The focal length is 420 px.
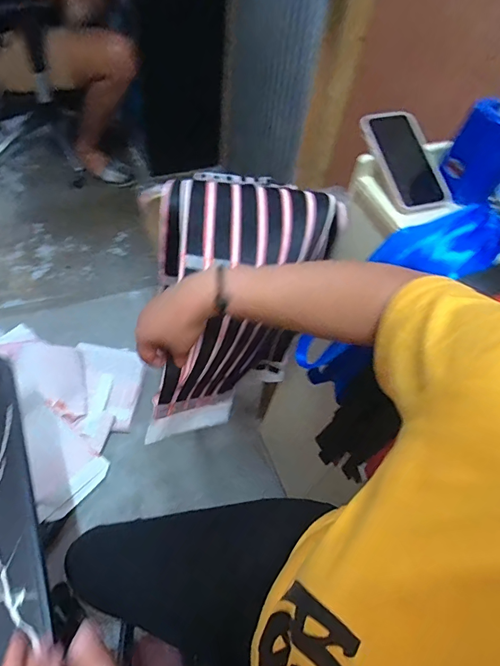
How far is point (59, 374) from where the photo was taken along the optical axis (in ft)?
3.729

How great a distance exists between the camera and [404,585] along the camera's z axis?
21.3cm

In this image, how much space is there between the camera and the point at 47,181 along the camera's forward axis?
1811mm

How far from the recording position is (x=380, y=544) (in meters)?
0.237

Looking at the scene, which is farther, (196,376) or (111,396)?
(111,396)

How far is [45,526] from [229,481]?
0.483m

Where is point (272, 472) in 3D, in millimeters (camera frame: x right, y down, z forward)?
(58, 393, 1150)

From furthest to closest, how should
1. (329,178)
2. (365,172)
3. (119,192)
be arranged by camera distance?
(119,192)
(329,178)
(365,172)

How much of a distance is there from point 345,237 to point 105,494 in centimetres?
85.9

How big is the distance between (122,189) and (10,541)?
1746 mm

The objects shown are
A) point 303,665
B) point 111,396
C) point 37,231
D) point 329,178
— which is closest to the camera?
point 303,665

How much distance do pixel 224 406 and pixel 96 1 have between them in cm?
183.0

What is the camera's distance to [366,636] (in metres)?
0.224

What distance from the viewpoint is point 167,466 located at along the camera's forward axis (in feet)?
3.654

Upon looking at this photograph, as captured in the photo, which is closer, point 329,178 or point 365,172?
point 365,172

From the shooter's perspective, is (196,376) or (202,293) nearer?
(202,293)

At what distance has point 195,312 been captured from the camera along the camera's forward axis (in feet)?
1.411

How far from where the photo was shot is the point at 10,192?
1.789 metres

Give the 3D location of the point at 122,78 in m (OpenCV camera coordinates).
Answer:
(-0.510, -0.986, 1.755)

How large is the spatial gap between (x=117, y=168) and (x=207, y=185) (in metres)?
1.409

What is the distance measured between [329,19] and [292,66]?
9.91 inches

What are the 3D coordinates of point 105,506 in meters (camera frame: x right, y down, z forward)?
(-0.379, 0.455, 1.032)

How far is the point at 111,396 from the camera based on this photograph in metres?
1.178
